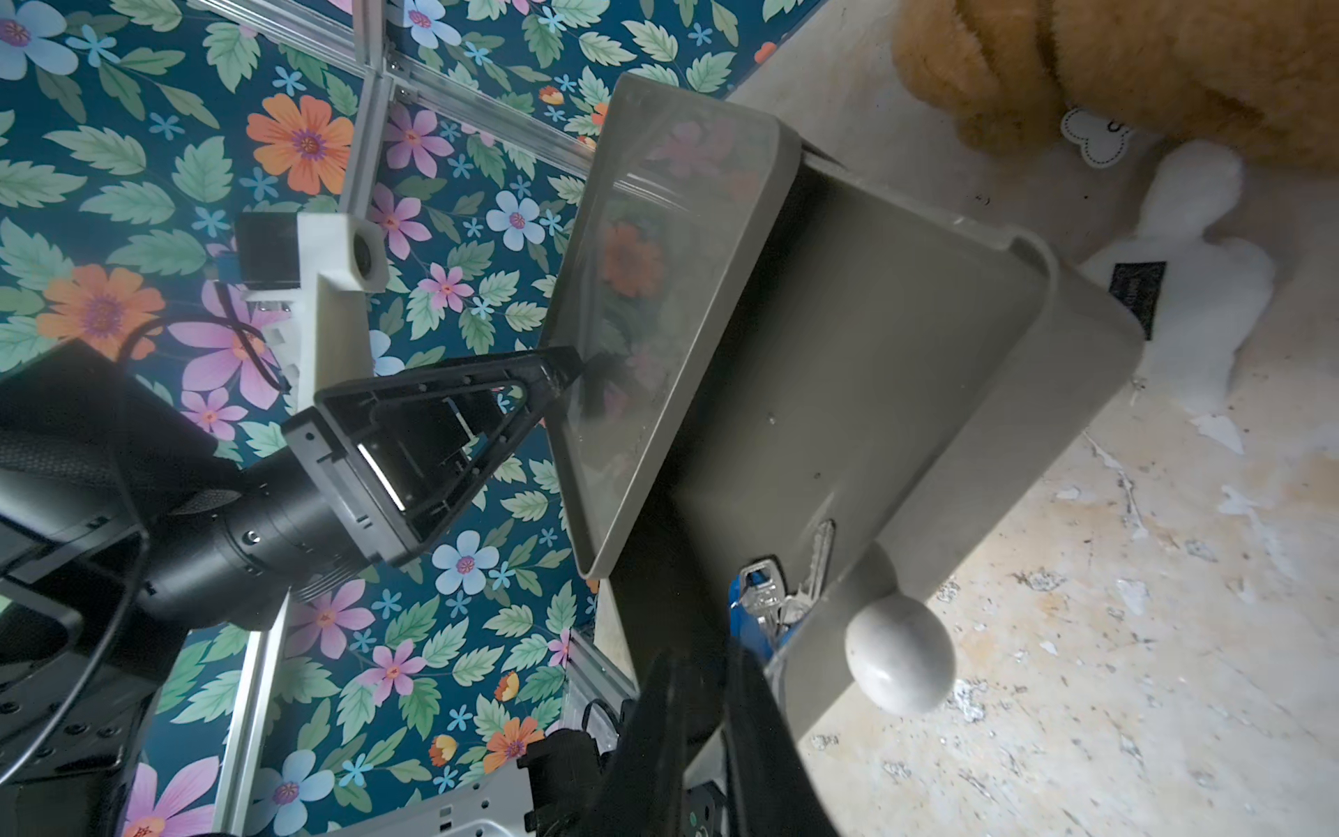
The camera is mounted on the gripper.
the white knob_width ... 2.7 cm
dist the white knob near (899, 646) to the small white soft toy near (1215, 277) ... 20.0 cm
